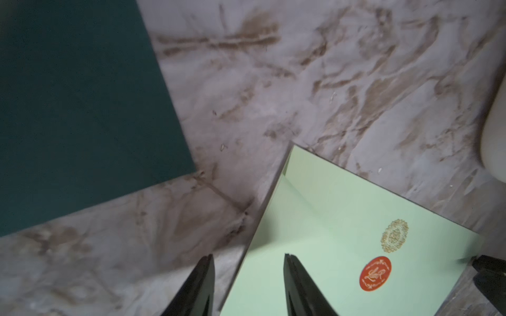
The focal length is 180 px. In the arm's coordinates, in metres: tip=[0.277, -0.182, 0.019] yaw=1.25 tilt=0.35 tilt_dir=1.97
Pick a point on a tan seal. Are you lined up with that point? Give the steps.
Tan seal: pixel (394, 236)
Where the gripper would land: (244, 247)
Offset right in the image ≈ 0.119 m
Offset up in the image ≈ -0.014 m, ignoring height (the point only appears above the landing spot because of the viewpoint)
Image right, in the arm's axes = (cos(yaw), sin(yaw)) = (cos(1.25), sin(1.25)) = (0.315, 0.949)
Image up, in the arm's axes = (-sin(yaw), cos(yaw)) = (-0.949, 0.315)
Move = offset right · image right + offset up · image up = 0.119 · (0.315, 0.949) + (-0.014) · (-0.949, 0.315) = (0.051, 0.109) m
Goal = tip + move = (0.277, -0.182) + (0.051, 0.109) = (0.328, -0.073) m
Distance to move = √(0.051² + 0.109²) = 0.120 m
Lined up (within 0.02 m)? 0.120 ≥ 0.02, so no
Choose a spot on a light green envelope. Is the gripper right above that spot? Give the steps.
Light green envelope: pixel (329, 215)
Where the gripper would land: (244, 247)
Offset right in the image ≈ 0.057 m
Offset up in the image ≈ 0.012 m
Image right, in the arm's axes = (cos(yaw), sin(yaw)) = (cos(1.25), sin(1.25)) = (0.315, 0.949)
Image up, in the arm's axes = (-sin(yaw), cos(yaw)) = (-0.949, 0.315)
Move = offset right · image right + offset up · image up = 0.057 · (0.315, 0.949) + 0.012 · (-0.949, 0.315) = (0.007, 0.058) m
Goal = tip + move = (0.277, -0.182) + (0.007, 0.058) = (0.284, -0.124) m
Distance to move = √(0.007² + 0.058²) = 0.058 m
Lined up (within 0.02 m)? 0.058 ≥ 0.02, so no
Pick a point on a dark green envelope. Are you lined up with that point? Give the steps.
Dark green envelope: pixel (92, 139)
Where the gripper would land: (244, 247)
Offset right in the image ≈ -0.065 m
Offset up in the image ≈ 0.064 m
Image right, in the arm's axes = (cos(yaw), sin(yaw)) = (cos(1.25), sin(1.25)) = (0.315, 0.949)
Image up, in the arm's axes = (-sin(yaw), cos(yaw)) = (-0.949, 0.315)
Move = offset right · image right + offset up · image up = -0.065 · (0.315, 0.949) + 0.064 · (-0.949, 0.315) = (-0.081, -0.042) m
Goal = tip + move = (0.277, -0.182) + (-0.081, -0.042) = (0.196, -0.224) m
Distance to move = √((-0.081)² + (-0.042)²) = 0.091 m
Lined up (within 0.02 m)? 0.091 ≥ 0.02, so no
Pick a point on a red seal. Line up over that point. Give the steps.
Red seal: pixel (375, 274)
Where the gripper would land: (244, 247)
Offset right in the image ≈ 0.107 m
Offset up in the image ≈ -0.046 m
Image right, in the arm's axes = (cos(yaw), sin(yaw)) = (cos(1.25), sin(1.25)) = (0.315, 0.949)
Image up, in the arm's axes = (-sin(yaw), cos(yaw)) = (-0.949, 0.315)
Move = offset right · image right + offset up · image up = 0.107 · (0.315, 0.949) + (-0.046) · (-0.949, 0.315) = (0.077, 0.087) m
Goal = tip + move = (0.277, -0.182) + (0.077, 0.087) = (0.354, -0.095) m
Distance to move = √(0.077² + 0.087²) = 0.116 m
Lined up already (within 0.02 m)? 0.116 ≥ 0.02, so no
